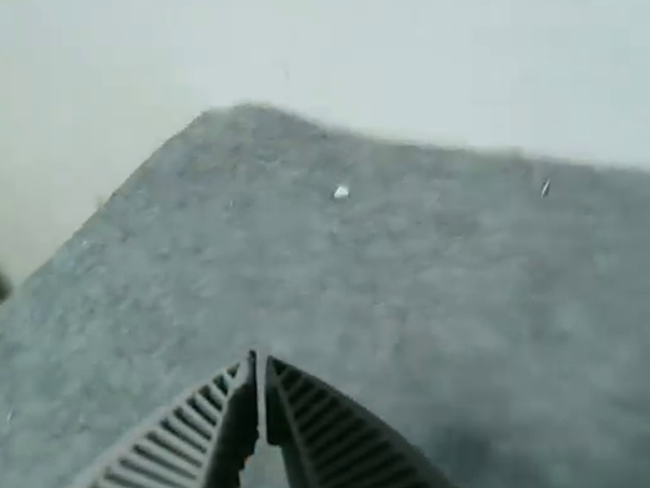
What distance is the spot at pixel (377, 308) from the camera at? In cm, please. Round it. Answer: 22 cm
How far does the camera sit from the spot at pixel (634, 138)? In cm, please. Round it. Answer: 24 cm
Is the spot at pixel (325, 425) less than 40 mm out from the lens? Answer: no
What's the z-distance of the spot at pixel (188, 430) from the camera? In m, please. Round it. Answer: 0.10 m
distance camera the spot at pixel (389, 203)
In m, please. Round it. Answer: 0.26 m
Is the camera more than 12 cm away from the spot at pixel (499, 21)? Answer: yes
